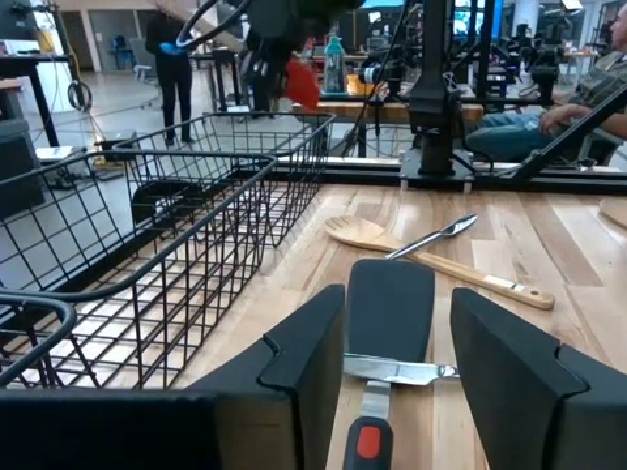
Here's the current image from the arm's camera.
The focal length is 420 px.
1. Which way, left or right, should the view swing so the shot moves off the silver utensil at 419,243 and onto the wooden handle at 515,291?
Right
2. Pulled directly away from the camera, would the silver metal knife at 370,367 lead the way ahead of the silver utensil at 419,243?
No
3. To push the silver metal knife at 370,367 closer to the wooden handle at 515,291, which way in the camera image should the gripper shove it, right or left?
Right
4. Suppose the image were accidentally flipped left-to-right. On which side of centre would the silver utensil at 419,243 then be, right or left?
Left
5. If a fog effect that thickens with distance were added to this image, which of the silver utensil at 419,243 or the silver metal knife at 370,367 would stay more clearly visible?
The silver metal knife
